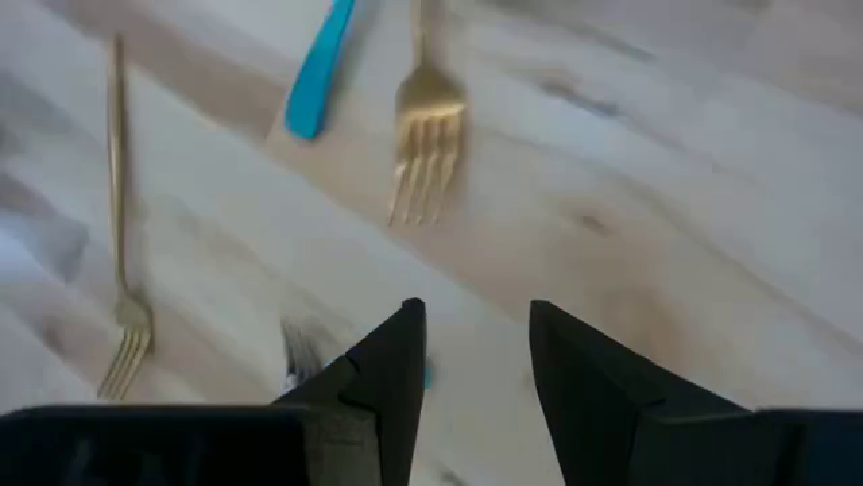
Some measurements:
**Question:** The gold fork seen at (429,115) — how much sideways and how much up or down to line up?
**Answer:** 0.6 in left and 1.7 in up, then it's aligned.

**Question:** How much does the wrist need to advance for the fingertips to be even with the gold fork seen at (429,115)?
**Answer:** 3.3 in in the pointing direction.

